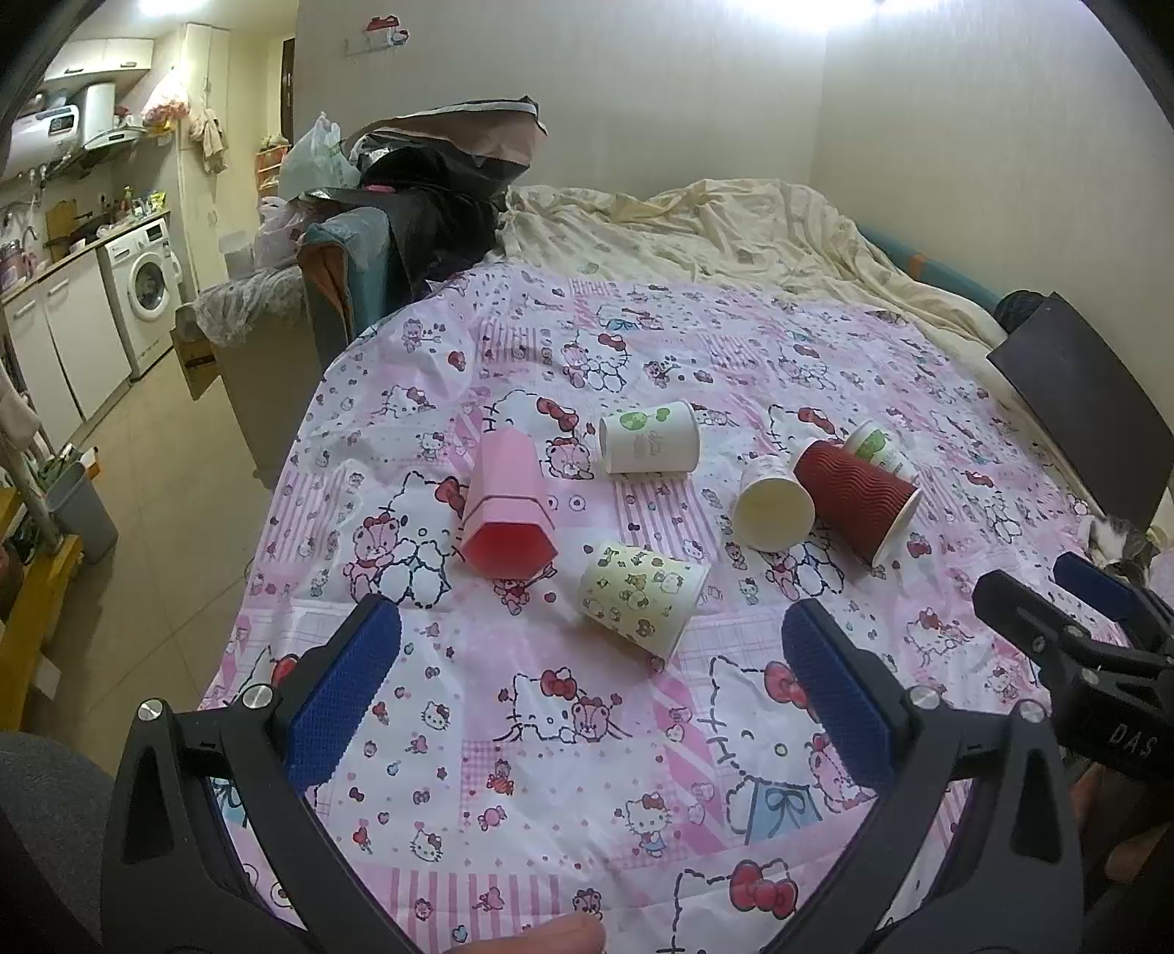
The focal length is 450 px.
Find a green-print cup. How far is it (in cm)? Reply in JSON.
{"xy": [646, 439], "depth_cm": 39.3}
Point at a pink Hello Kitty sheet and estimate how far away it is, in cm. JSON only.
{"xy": [527, 770], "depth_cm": 20.8}
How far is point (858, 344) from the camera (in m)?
0.756
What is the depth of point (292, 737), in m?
0.056
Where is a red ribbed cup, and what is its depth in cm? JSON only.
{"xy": [862, 501], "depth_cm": 34.6}
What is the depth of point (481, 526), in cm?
29.0
